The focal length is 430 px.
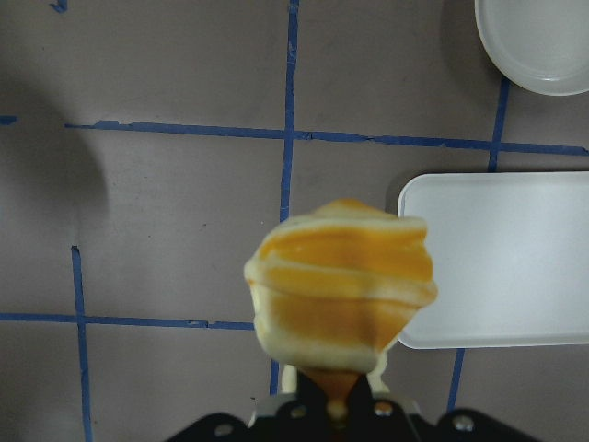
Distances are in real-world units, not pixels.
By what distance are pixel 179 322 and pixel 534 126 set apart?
1.556 feet

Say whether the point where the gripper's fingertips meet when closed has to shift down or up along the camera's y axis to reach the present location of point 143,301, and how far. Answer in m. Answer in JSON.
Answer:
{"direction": "down", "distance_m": 0.038}

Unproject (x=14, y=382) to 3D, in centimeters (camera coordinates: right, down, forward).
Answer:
(-35.5, 20.2, 53.5)

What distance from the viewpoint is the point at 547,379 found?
1.840 feet

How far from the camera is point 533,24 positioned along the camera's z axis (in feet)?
1.470

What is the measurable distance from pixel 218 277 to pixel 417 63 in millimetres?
330

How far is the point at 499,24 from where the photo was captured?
446 mm

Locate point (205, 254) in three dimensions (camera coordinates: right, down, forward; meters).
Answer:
(-0.106, 0.038, 0.505)

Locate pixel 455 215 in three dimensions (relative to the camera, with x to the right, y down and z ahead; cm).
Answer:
(18.6, -0.9, 49.9)

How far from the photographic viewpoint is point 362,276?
0.454 ft

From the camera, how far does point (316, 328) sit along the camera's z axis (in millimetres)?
136

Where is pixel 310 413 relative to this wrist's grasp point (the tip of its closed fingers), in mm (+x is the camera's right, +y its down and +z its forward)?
(-8, -7, -48)

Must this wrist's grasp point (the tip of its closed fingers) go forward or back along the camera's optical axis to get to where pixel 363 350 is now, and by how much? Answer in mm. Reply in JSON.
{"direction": "back", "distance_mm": 23}

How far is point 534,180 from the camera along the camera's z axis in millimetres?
490

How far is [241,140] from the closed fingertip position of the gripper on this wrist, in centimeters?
35.5

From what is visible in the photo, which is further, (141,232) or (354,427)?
(141,232)

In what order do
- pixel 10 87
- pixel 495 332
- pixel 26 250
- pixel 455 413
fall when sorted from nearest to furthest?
pixel 455 413 < pixel 10 87 < pixel 26 250 < pixel 495 332

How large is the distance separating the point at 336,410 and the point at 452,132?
0.417m

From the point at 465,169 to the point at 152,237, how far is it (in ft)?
1.212

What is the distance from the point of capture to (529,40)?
0.451 m

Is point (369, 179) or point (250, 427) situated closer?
point (250, 427)

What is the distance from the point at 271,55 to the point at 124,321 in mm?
356

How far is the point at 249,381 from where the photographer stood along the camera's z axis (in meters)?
0.548

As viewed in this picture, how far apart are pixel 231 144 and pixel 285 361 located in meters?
0.369

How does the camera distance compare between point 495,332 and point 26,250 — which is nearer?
point 26,250

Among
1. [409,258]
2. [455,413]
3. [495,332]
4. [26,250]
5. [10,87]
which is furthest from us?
[495,332]

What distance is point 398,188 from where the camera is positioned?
0.493 meters
